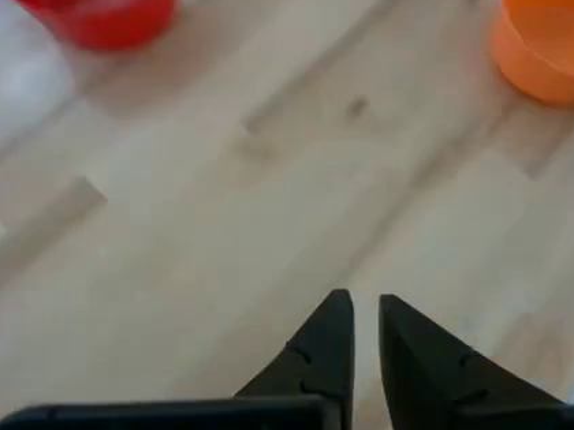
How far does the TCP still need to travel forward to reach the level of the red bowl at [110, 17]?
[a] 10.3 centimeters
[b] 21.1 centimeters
[b] 21.1 centimeters
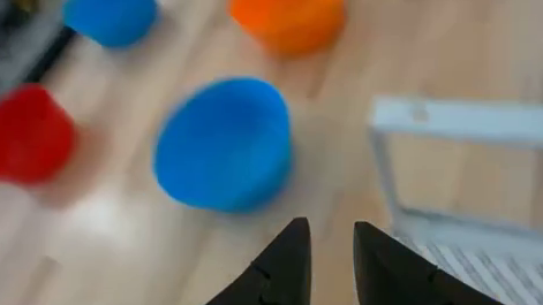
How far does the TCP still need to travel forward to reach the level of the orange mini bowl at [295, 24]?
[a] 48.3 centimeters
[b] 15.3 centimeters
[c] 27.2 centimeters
[c] 27.2 centimeters
